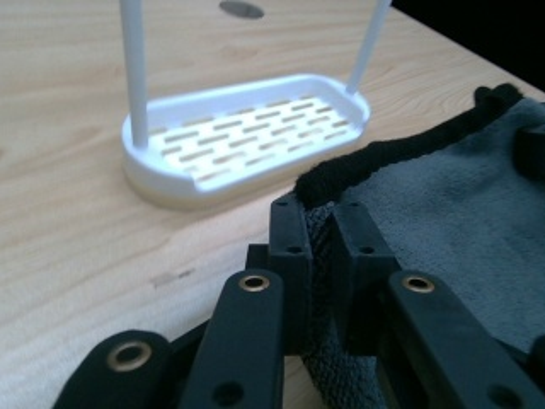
Along the optical axis, pixel (324,92) is offset behind pixel (169,259) by 10.1 cm.
Along the optical axis, pixel (147,70) is offset behind pixel (520,164) by 11.0 cm.
Along the optical axis, pixel (331,41) is offset behind pixel (126,195) by 20.2 cm.
